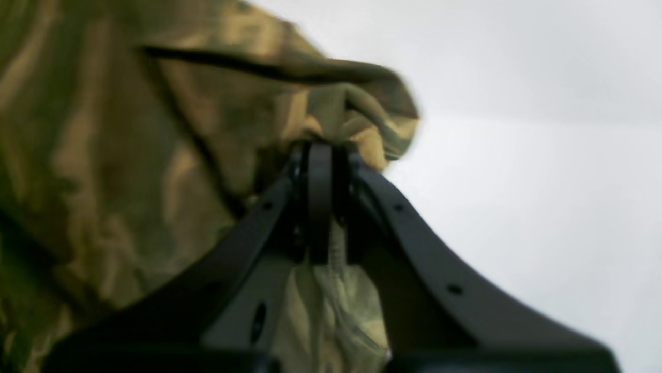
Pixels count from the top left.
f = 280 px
> depth check: the surface at [444, 100] vs the surface at [571, 231], which is farther
Answer in JSON.
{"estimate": "surface at [571, 231]"}
> For this image, determine the depth of the surface at [396, 180]. [mm] Answer in JSON.
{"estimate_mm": 168}
> Which lies at a shorter distance from the camera: the surface at [479, 215] or the surface at [415, 56]? Answer in JSON.
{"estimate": "surface at [415, 56]"}
> Checking: how far is the surface at [532, 274] from my camera right now (mm)? Answer in JSON.
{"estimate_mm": 197}
> What's the distance to the surface at [47, 141] from the camera position (mm)? Answer in JSON.
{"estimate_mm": 129}
